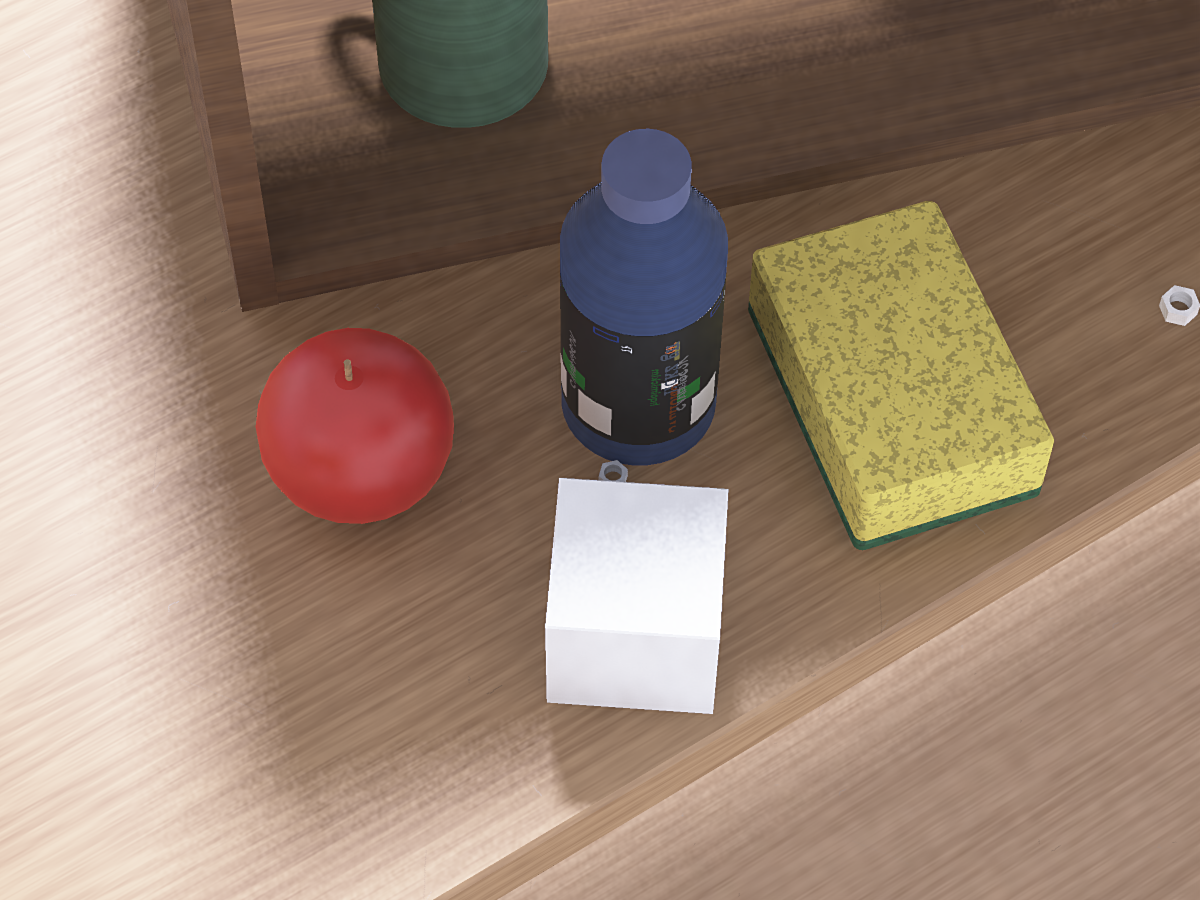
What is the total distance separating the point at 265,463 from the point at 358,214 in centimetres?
12.6

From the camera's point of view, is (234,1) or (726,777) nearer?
(234,1)

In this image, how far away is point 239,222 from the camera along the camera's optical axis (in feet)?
3.55

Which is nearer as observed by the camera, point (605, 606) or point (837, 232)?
point (605, 606)

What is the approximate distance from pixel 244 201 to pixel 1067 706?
0.90 metres

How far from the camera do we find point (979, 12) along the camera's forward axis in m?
1.19

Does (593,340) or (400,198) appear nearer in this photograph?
(593,340)

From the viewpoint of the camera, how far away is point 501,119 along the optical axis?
3.809 feet

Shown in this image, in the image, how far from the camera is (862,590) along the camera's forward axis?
1.07m

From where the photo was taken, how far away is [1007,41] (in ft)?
3.88

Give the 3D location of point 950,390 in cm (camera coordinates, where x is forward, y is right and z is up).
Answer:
(107.0, 12.7, 2.2)

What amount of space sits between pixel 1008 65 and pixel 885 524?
219 mm

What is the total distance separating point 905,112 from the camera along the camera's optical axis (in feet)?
3.82

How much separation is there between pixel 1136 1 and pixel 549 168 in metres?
0.25

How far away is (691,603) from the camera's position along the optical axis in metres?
1.00

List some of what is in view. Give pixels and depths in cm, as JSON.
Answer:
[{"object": "block", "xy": [635, 595], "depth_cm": 100.4}, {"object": "sponge", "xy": [898, 375], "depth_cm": 107.3}]

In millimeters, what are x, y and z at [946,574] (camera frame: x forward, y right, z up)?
(1076, 126, -45)

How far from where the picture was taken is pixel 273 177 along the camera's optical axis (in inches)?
45.13
